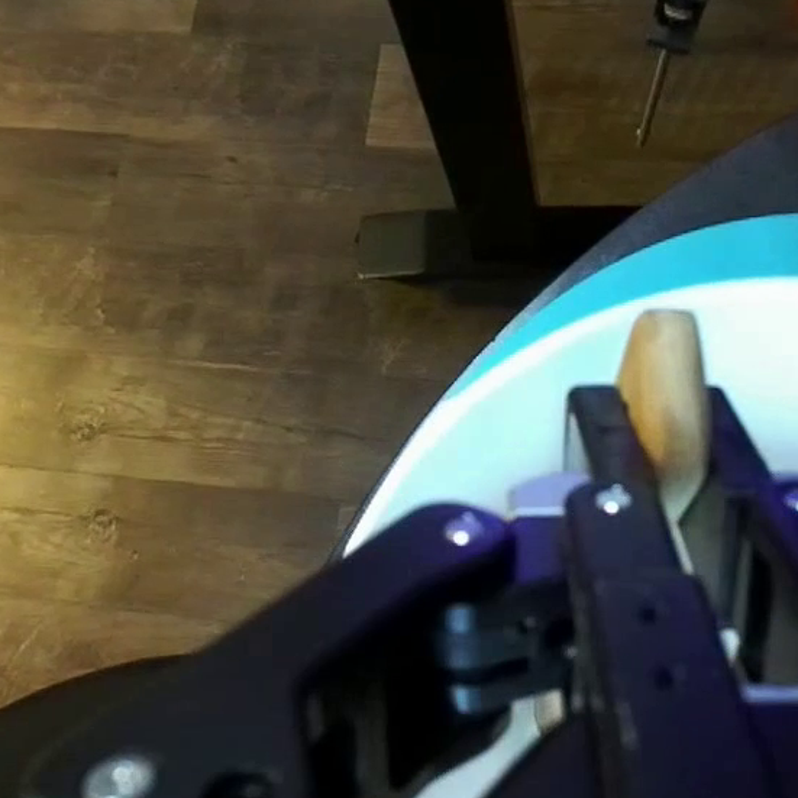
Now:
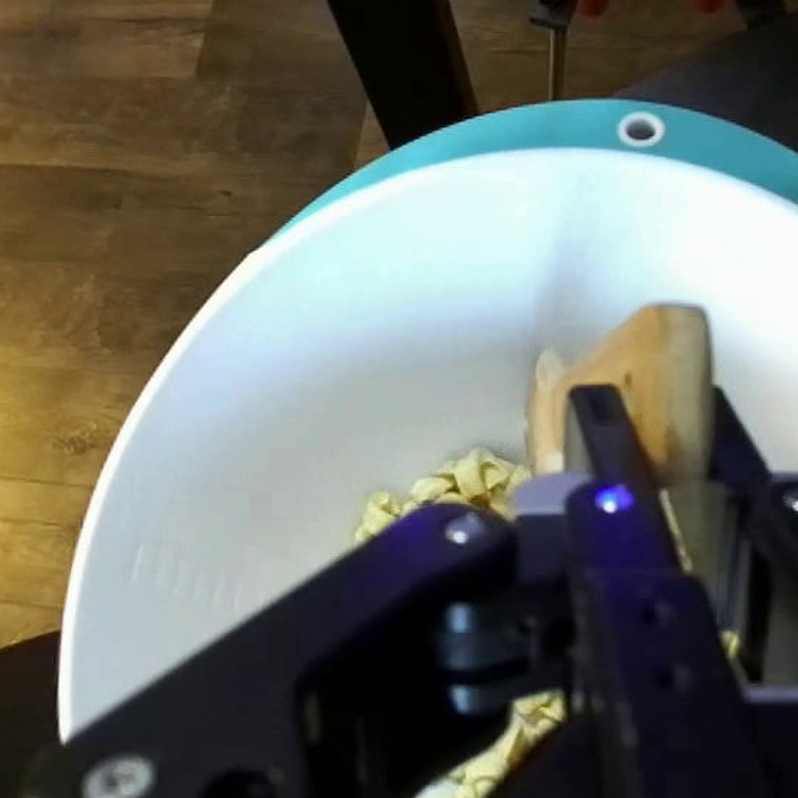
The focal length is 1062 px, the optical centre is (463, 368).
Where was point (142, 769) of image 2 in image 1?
on the gripper
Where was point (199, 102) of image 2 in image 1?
[197, 59]
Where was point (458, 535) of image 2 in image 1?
on the gripper
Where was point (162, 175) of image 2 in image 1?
[162, 140]
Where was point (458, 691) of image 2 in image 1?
on the gripper
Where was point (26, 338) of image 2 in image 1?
[24, 316]
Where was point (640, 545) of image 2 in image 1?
on the gripper
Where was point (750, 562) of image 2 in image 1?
on the gripper
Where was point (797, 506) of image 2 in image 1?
on the gripper
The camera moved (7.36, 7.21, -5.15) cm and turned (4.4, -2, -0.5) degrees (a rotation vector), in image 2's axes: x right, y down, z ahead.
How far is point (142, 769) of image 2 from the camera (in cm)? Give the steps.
Same point in image 1: it moves with the camera, so can't triangulate
Depth ≈ 8.6 cm
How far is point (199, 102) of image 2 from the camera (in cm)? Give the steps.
Same point in image 1: (197, 59)
Lens distortion: small
Corrected for the turn = (197, 59) rotated by (-4.4, 2, 0.5) degrees = (243, 146)
Parallax in x = 243 − 199 = 44 px
Pixels from centre = 243 − 463 = -220 px
Depth = (focal length × move right − pixels from centre × move ahead) ÷ parallax = (1062 × 7.36 − (-220) × (-5.15)) ÷ 44 = (7816.32 − 1133) ÷ 44 = 6683.32 ÷ 44 = 151.9 cm
